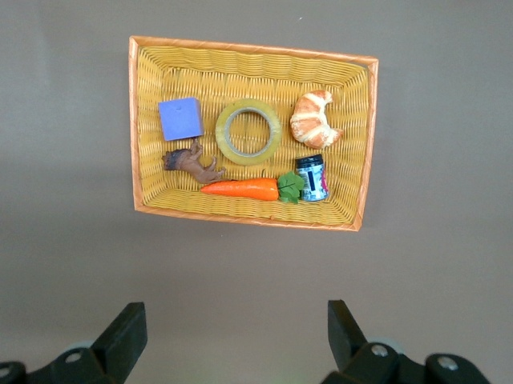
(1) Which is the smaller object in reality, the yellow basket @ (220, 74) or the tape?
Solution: The tape.
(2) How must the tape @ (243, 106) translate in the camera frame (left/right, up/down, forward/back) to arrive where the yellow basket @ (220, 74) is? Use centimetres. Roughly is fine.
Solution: Left by 4 centimetres, then up by 7 centimetres, then forward by 3 centimetres.
